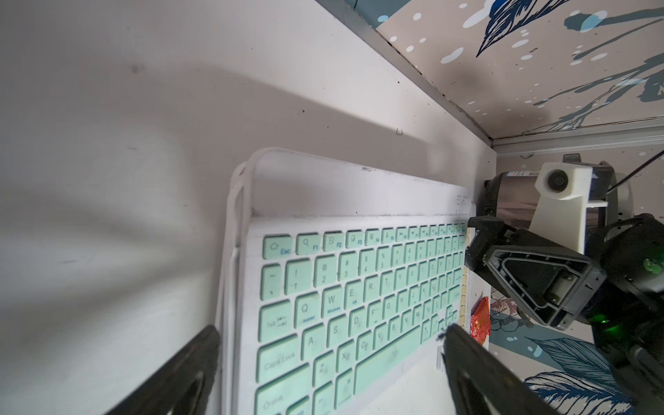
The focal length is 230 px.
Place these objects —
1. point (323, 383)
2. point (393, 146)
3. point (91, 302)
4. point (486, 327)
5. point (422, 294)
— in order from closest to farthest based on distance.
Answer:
point (91, 302) < point (323, 383) < point (422, 294) < point (393, 146) < point (486, 327)

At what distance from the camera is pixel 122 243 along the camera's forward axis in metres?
0.095

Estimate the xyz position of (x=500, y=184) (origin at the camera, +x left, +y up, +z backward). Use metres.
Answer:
(-0.331, 0.033, -0.454)

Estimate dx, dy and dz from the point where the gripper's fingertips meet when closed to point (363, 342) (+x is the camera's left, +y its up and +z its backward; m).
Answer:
(-0.021, -0.032, -0.053)

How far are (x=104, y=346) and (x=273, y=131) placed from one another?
0.120 meters

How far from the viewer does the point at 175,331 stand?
0.360ft

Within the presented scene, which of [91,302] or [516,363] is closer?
[91,302]

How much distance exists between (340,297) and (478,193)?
466 millimetres

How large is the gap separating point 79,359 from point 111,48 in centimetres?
11.3

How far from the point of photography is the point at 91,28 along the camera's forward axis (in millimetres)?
87

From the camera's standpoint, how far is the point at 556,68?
0.327m

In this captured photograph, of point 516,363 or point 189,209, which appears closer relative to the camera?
point 189,209

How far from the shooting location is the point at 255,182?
0.094 metres

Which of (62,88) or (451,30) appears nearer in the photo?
(62,88)

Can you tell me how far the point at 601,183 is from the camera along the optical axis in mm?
213

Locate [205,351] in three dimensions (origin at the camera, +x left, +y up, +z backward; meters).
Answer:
(0.045, -0.050, -0.083)

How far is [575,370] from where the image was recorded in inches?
20.71

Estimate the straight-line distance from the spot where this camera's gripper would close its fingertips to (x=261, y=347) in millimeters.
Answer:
31

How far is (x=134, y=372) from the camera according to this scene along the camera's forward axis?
0.099 m

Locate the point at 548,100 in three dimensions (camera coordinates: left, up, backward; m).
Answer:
(-0.390, 0.172, -0.416)

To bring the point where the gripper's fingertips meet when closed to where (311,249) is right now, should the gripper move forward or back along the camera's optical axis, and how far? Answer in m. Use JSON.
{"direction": "forward", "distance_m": 0.020}

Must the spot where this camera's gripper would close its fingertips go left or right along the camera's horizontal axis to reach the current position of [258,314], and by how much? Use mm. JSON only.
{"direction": "left", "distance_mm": 31}

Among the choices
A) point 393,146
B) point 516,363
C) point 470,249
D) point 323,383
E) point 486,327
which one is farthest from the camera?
point 516,363

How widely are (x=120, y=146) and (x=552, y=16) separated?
385mm

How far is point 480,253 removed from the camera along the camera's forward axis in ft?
0.914

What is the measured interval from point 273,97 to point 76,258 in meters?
0.114

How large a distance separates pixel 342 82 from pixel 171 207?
14.6 centimetres
